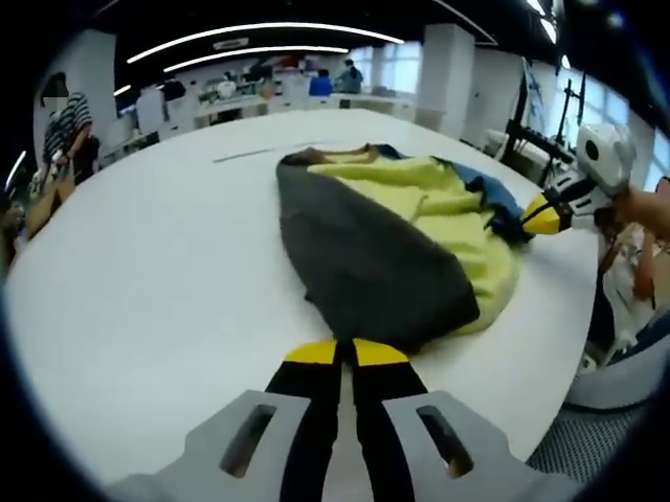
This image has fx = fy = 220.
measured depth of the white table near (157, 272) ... 0.158 meters
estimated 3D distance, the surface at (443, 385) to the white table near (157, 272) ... 0.254 meters
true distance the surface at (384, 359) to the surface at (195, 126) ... 2.517 meters
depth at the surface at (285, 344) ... 0.128 meters
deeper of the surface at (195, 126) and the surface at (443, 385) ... The surface at (195, 126)
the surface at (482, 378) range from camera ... 0.106 meters
